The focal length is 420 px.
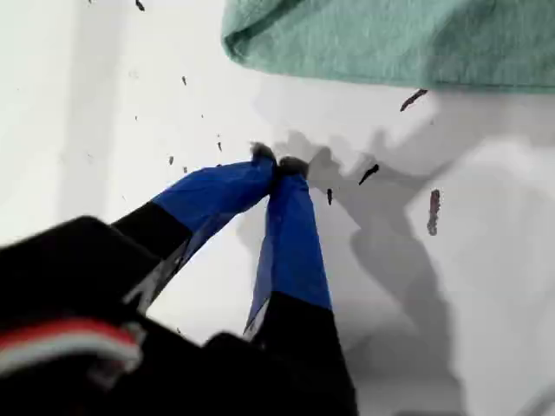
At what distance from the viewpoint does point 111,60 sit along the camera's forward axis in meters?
0.209

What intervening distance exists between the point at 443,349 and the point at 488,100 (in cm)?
9.9

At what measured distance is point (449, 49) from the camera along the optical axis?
0.467ft

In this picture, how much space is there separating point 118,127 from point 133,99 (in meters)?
0.019

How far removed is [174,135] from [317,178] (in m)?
0.074

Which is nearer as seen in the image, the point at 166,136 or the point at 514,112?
the point at 514,112

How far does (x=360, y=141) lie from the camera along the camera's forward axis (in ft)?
0.543

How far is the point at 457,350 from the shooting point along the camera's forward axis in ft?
0.566

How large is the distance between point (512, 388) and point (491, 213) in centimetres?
7.2

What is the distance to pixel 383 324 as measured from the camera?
18.5 centimetres

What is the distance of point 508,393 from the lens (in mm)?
168

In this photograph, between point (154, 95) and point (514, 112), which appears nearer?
point (514, 112)

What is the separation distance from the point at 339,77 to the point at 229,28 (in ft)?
0.160

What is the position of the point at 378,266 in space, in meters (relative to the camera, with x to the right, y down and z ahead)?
(0.043, 0.024, 0.177)

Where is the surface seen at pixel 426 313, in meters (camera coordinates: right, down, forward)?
(0.062, 0.043, 0.175)

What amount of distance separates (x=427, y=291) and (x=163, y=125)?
140mm

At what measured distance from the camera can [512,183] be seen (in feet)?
0.481

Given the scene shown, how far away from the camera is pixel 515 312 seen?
159 millimetres

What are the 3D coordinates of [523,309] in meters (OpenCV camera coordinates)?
(0.091, 0.037, 0.157)

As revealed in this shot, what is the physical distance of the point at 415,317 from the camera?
17.8cm
